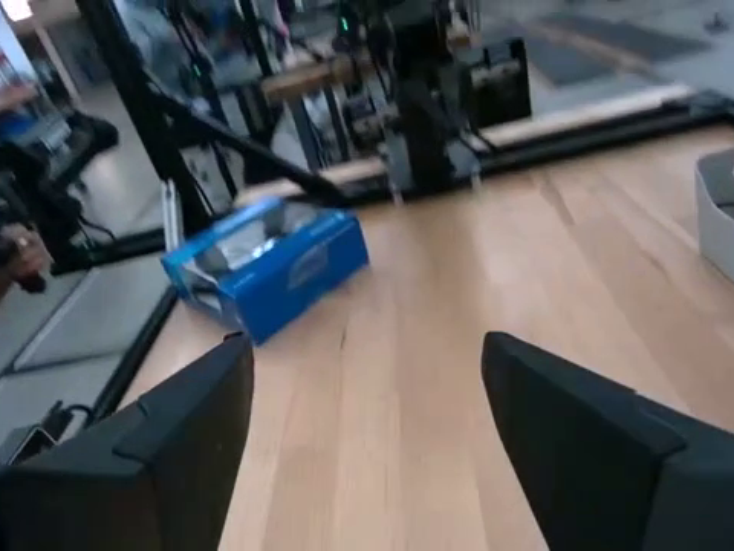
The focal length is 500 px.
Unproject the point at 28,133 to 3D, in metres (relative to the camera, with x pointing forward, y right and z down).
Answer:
(0.701, -0.506, -0.211)

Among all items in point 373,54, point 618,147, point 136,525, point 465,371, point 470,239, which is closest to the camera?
point 136,525

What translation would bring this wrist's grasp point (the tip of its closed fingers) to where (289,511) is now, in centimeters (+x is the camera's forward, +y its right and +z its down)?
(22.3, -5.5, 14.1)

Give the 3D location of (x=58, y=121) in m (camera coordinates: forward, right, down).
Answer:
(0.767, -0.500, -0.250)

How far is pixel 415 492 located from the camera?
324 millimetres

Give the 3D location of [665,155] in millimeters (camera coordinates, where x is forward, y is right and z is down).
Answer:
(610, 352, -142)

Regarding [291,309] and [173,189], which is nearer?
[291,309]

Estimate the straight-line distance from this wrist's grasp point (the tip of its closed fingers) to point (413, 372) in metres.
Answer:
0.31

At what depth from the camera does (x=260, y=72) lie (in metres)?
2.15

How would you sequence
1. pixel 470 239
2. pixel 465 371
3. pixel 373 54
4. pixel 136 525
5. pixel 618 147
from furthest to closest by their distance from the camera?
pixel 618 147 → pixel 470 239 → pixel 373 54 → pixel 465 371 → pixel 136 525

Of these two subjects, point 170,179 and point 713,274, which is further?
point 170,179

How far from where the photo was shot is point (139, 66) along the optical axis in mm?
615

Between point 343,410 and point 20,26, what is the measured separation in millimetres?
4644

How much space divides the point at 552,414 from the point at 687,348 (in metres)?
0.35

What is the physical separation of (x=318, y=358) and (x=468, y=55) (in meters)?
0.32

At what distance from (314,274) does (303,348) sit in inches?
3.38

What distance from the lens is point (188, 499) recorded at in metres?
0.07

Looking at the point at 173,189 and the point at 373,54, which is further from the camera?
the point at 173,189

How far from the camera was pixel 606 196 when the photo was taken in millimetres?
568

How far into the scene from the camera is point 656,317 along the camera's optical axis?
401 mm

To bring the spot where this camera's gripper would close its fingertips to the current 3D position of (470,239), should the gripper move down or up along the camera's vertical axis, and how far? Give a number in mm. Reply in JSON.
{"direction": "up", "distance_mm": 59}

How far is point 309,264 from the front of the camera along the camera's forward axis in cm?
51.6

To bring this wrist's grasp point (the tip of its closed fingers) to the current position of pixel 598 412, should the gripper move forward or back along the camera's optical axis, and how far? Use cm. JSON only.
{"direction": "back", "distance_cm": 3.6}

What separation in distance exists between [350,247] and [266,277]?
11.2 centimetres

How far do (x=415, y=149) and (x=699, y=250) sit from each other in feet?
1.15

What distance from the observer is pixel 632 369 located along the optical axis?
0.37 m

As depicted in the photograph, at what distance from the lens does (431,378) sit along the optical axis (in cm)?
40.4
